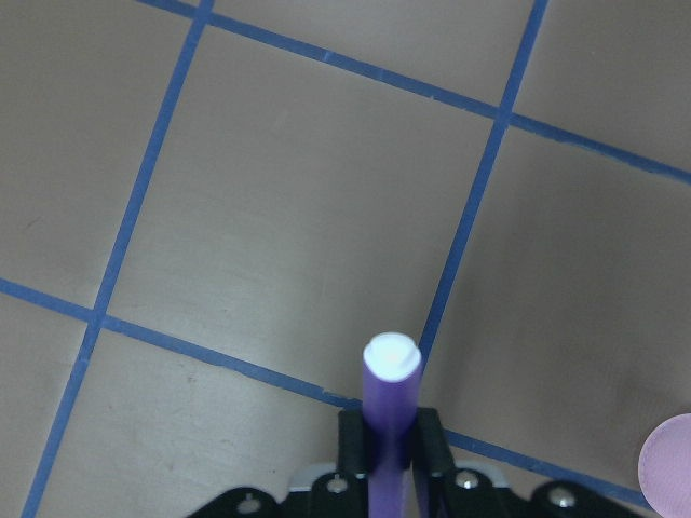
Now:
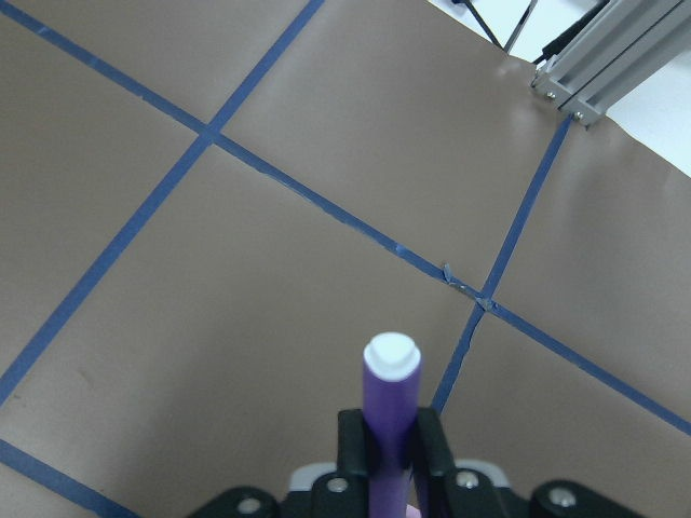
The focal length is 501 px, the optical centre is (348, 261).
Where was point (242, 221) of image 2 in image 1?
[555, 198]
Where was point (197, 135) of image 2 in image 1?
[492, 122]
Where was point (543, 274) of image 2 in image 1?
out of view
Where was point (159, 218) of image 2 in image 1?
[482, 215]
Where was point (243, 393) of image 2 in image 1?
[594, 353]
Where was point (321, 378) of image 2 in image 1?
[659, 327]
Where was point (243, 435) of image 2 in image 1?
[602, 387]
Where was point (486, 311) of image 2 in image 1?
out of view
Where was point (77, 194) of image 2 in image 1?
[410, 212]
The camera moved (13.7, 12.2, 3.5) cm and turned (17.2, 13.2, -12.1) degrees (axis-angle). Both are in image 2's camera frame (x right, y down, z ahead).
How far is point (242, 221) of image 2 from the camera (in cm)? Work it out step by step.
Same point in image 1: (555, 198)
Lens distortion: small
With the camera's turn undone = (555, 198) rotated by (-17.2, -13.2, 12.1) degrees = (425, 380)
Parallax in x = 425 - 242 = 183 px
Pixels from centre = 425 - 348 = 77 px
Depth = (focal length * move right - pixels from centre * move ahead) / parallax = (501 * 13.7 - 77 * 3.5) / 183 = (6863.7 - 269.5) / 183 = 6594.2 / 183 = 36.0 cm
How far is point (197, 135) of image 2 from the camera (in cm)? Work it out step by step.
Same point in image 1: (492, 122)
Lens distortion: small
With the camera's turn undone = (492, 122) rotated by (-17.2, -13.2, 12.1) degrees = (379, 297)
Parallax in x = 379 - 197 = 182 px
Pixels from centre = 379 - 348 = 31 px
Depth = (focal length * move right - pixels from centre * move ahead) / parallax = (501 * 13.7 - 31 * 3.5) / 182 = (6863.7 - 108.5) / 182 = 6755.2 / 182 = 37.1 cm
